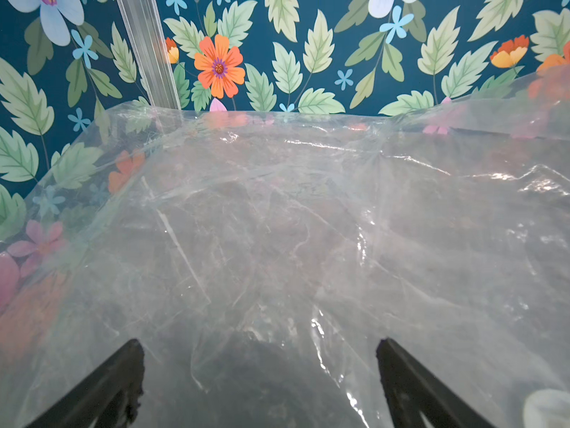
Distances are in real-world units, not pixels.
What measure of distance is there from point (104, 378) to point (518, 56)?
0.52 m

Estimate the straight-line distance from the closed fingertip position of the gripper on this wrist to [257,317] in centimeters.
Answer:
9.4

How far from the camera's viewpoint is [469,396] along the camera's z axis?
155mm

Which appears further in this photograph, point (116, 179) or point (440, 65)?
point (440, 65)

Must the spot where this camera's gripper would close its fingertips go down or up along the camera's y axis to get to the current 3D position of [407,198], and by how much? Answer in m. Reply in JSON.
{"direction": "up", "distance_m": 0.066}

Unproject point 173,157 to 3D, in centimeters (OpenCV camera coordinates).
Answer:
(-16.8, -8.0, 34.7)

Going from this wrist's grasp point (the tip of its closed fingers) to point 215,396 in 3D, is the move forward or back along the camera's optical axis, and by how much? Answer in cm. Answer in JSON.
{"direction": "forward", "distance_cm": 5.5}

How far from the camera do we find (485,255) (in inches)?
8.80

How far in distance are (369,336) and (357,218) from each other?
0.363 ft

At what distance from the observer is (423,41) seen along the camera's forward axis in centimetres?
34.5

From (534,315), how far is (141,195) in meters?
0.39

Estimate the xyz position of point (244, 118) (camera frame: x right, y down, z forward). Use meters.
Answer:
(-0.075, -0.162, 0.430)

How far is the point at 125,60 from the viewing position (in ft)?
1.18

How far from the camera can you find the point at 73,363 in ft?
0.53

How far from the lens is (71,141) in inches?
11.71

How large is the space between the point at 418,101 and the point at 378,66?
84 mm

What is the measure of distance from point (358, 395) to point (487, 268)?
0.15m

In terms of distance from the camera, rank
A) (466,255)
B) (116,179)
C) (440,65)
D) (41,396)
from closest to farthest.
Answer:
(41,396)
(466,255)
(116,179)
(440,65)

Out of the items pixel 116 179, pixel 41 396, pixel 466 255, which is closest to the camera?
pixel 41 396

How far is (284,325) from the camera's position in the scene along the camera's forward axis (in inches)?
7.11

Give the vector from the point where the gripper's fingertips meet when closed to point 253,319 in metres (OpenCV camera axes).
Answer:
(-0.019, 0.026, 0.088)

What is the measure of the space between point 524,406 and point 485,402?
21 millimetres

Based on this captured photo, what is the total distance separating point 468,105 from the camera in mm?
369

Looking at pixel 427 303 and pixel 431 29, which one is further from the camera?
pixel 431 29

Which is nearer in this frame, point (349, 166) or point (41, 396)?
point (41, 396)

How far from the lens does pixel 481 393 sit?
6.16 inches

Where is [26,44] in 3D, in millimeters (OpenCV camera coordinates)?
(-282, -173, 241)
